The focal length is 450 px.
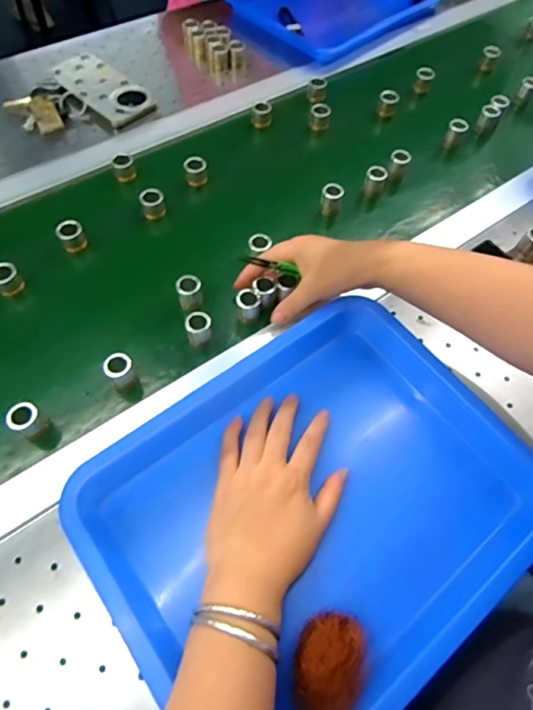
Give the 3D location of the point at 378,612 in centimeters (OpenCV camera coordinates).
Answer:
(8.5, 19.5, 34.1)

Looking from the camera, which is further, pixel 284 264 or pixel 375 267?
pixel 284 264

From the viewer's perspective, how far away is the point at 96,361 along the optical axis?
0.44 meters

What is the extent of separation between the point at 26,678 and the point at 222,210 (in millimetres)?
507

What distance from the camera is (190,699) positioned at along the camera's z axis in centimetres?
24.1

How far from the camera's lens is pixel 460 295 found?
1.196ft

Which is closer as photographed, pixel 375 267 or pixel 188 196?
pixel 375 267

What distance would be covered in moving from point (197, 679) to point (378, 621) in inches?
5.91

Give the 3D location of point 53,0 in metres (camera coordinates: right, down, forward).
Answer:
(-0.987, -1.639, 2.083)

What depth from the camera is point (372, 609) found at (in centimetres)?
34.1

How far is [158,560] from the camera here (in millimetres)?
343

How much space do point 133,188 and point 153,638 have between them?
46.9 centimetres

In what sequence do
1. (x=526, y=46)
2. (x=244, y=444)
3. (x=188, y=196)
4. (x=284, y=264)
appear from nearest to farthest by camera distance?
(x=244, y=444) < (x=284, y=264) < (x=188, y=196) < (x=526, y=46)

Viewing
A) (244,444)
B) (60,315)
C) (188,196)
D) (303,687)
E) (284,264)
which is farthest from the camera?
(188,196)

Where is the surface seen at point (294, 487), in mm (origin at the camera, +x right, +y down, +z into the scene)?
(21, 101, 341)

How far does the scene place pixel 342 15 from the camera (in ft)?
2.49

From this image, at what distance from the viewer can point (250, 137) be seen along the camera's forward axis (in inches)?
23.69

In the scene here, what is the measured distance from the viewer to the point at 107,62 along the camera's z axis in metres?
0.65

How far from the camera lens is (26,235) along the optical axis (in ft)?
1.65

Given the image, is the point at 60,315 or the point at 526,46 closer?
the point at 60,315

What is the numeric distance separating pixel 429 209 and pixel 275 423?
35.9 centimetres

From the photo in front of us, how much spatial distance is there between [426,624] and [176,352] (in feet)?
1.04

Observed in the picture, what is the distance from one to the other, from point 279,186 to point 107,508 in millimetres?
467
